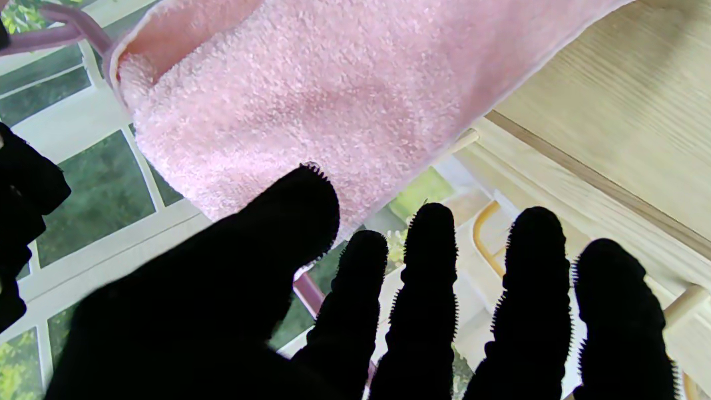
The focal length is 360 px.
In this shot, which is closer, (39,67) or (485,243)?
(485,243)

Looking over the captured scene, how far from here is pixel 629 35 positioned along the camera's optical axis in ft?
0.688

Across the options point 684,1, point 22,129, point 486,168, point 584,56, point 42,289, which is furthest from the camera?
point 22,129

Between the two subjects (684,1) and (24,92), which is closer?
(684,1)

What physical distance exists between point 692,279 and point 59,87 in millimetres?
1032

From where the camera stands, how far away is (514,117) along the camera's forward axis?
33.7 cm

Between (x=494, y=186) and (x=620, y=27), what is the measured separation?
244 millimetres

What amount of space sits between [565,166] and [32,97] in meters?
0.957

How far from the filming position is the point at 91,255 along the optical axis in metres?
0.556

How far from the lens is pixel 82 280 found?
53.2 cm

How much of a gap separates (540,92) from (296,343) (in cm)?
40.2

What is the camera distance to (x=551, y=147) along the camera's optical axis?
1.034ft

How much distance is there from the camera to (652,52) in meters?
0.203

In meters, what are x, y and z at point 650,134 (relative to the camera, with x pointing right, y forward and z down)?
(0.197, 0.231, -0.044)

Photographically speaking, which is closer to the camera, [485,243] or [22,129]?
[485,243]

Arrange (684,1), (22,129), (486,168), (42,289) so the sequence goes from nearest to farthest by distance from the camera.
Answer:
1. (684,1)
2. (486,168)
3. (42,289)
4. (22,129)

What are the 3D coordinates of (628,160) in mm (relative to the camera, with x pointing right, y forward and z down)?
(200, 256, -29)

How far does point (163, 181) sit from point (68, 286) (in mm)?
197

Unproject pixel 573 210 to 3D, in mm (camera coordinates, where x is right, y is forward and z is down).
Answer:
(208, 337, 10)

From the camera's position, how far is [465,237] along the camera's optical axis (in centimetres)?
55.5

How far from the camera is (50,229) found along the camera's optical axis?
588 mm

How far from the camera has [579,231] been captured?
1.144 feet

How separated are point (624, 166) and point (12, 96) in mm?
1038
